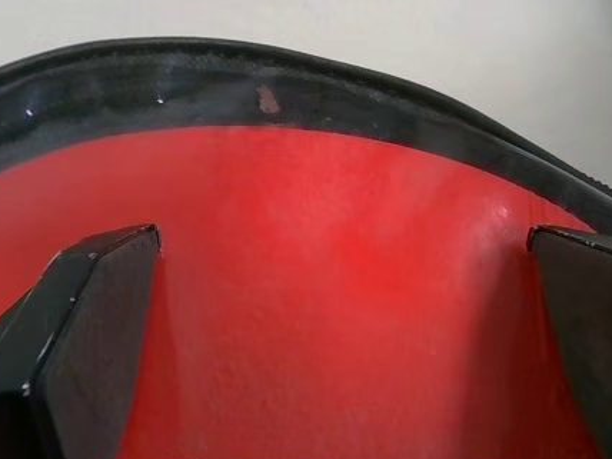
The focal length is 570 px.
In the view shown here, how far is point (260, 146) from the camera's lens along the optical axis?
0.117 m

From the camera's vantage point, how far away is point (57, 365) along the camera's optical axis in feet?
0.207

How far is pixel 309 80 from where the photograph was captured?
4.89 inches

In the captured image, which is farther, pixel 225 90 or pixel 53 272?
pixel 225 90

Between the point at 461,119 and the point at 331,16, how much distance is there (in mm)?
73

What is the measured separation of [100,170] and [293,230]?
0.041 m

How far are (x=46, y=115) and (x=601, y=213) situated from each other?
0.116 metres

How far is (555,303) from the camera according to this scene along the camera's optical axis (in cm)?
9.8

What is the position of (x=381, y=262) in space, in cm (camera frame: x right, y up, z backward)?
(1.4, -0.6, -10.7)

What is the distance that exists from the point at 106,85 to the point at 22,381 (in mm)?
79

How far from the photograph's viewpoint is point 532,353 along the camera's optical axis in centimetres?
9.9

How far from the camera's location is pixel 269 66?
0.125m

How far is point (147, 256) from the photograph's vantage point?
101mm

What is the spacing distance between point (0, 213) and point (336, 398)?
2.87 inches

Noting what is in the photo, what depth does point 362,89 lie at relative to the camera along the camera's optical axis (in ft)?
0.405

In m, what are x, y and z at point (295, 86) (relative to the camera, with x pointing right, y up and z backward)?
(-0.002, 0.032, -0.124)

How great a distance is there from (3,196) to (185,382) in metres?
0.053

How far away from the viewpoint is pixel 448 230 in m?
0.110

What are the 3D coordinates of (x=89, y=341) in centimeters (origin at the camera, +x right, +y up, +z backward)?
(-2.7, -1.4, -7.1)

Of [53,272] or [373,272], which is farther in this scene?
[373,272]
